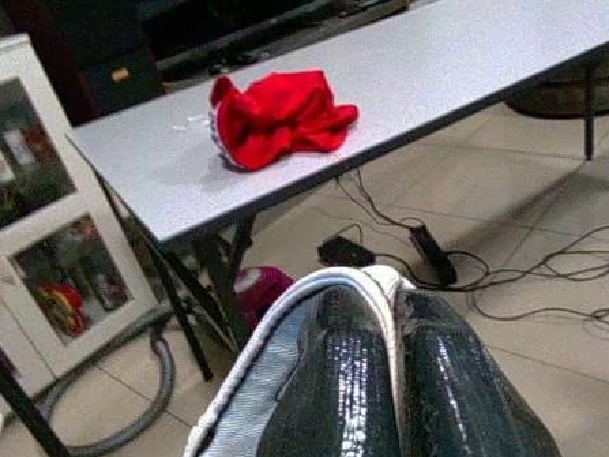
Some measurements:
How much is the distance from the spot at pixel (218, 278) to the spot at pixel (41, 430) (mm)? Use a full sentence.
Measured point to point, the spot at pixel (218, 278) and the spot at pixel (41, 430) are 286 mm apart.

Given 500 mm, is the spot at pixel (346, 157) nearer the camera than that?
No.

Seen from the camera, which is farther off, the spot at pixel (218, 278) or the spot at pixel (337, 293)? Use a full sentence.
Checking the spot at pixel (218, 278) against the spot at pixel (337, 293), the farther from the camera turns out to be the spot at pixel (218, 278).

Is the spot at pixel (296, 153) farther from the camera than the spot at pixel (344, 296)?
Yes.

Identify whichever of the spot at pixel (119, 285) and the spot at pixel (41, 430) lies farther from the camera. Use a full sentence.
Seen from the camera, of the spot at pixel (119, 285) and the spot at pixel (41, 430) the further one is the spot at pixel (119, 285).

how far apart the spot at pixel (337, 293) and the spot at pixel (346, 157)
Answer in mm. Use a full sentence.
The spot at pixel (346, 157) lies at a distance from the spot at pixel (337, 293) of about 569 mm.

